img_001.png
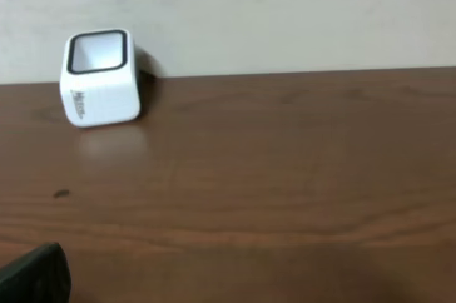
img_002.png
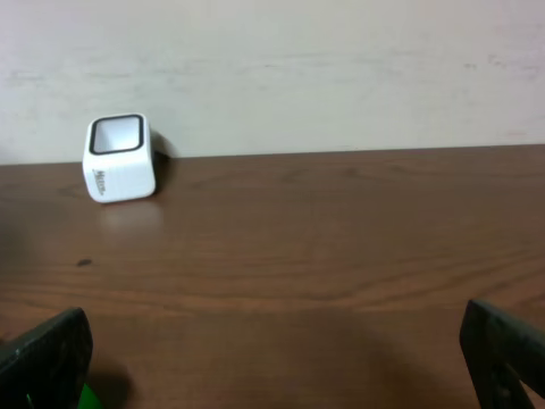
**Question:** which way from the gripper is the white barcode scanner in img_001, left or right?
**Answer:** left

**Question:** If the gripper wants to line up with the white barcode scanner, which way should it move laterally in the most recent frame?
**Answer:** left

